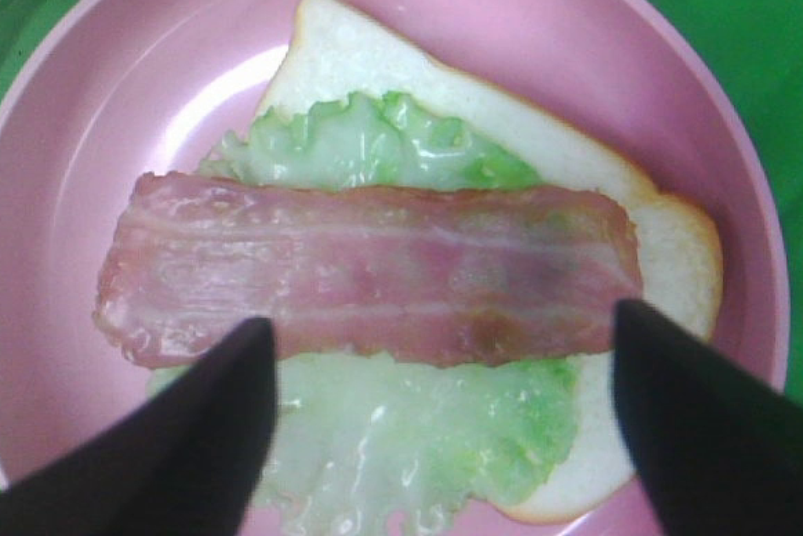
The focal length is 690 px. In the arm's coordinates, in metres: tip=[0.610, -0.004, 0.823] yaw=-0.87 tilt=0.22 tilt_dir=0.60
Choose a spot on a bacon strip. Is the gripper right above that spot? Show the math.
Bacon strip: at (429, 276)
Where the gripper would land: (425, 298)
Gap right in the image ≈ 0.001 m
Gap up in the image ≈ 0.004 m
Image right, in the arm's axes = (cos(yaw), sin(yaw)) = (cos(-0.87), sin(-0.87)) = (0.645, -0.764)
Image up, in the arm's axes = (-sin(yaw), cos(yaw)) = (0.764, 0.645)
Move = gap right × image right + gap up × image up = 0.001 × (0.645, -0.764) + 0.004 × (0.764, 0.645) = (0.004, 0.002) m
New position = tip + move = (0.610, -0.004) + (0.004, 0.002) = (0.614, -0.002) m
Length of the move = √(0.004² + 0.002²) = 0.004 m
Lined up (within 0.02 m)? 0.004 < 0.02, so yes
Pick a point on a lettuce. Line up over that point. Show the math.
Lettuce: at (381, 438)
Where the gripper would land: (425, 298)
Gap right in the image ≈ -0.011 m
Gap up in the image ≈ -0.043 m
Image right, in the arm's axes = (cos(yaw), sin(yaw)) = (cos(-0.87), sin(-0.87)) = (0.645, -0.764)
Image up, in the arm's axes = (-sin(yaw), cos(yaw)) = (0.764, 0.645)
Move = gap right × image right + gap up × image up = -0.011 × (0.645, -0.764) + (-0.043) × (0.764, 0.645) = (-0.040, -0.019) m
New position = tip + move = (0.610, -0.004) + (-0.040, -0.019) = (0.570, -0.023) m
Length of the move = √((-0.040)² + (-0.019)²) = 0.044 m
Lined up before the move (within 0.02 m)? 0.044 ≥ 0.02, so no
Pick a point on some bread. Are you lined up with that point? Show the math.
Bread: at (341, 53)
Where the gripper would land: (425, 298)
Gap right in the image ≈ -0.020 m
Gap up in the image ≈ 0.055 m
Image right, in the arm's axes = (cos(yaw), sin(yaw)) = (cos(-0.87), sin(-0.87)) = (0.645, -0.764)
Image up, in the arm's axes = (-sin(yaw), cos(yaw)) = (0.764, 0.645)
Move = gap right × image right + gap up × image up = -0.020 × (0.645, -0.764) + 0.055 × (0.764, 0.645) = (0.029, 0.051) m
New position = tip + move = (0.610, -0.004) + (0.029, 0.051) = (0.639, 0.047) m
Length of the move = √(0.029² + 0.051²) = 0.059 m
Lined up (within 0.02 m)? 0.059 ≥ 0.02, so no
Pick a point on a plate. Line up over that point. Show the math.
Plate: at (160, 62)
Where the gripper would land: (425, 298)
Gap right in the image ≈ -0.072 m
Gap up in the image ≈ 0.053 m
Image right, in the arm's axes = (cos(yaw), sin(yaw)) = (cos(-0.87), sin(-0.87)) = (0.645, -0.764)
Image up, in the arm's axes = (-sin(yaw), cos(yaw)) = (0.764, 0.645)
Move = gap right × image right + gap up × image up = -0.072 × (0.645, -0.764) + 0.053 × (0.764, 0.645) = (-0.006, 0.089) m
New position = tip + move = (0.610, -0.004) + (-0.006, 0.089) = (0.604, 0.085) m
Length of the move = √((-0.006)² + 0.089²) = 0.089 m
Lined up before the move (within 0.02 m)? 0.089 ≥ 0.02, so no
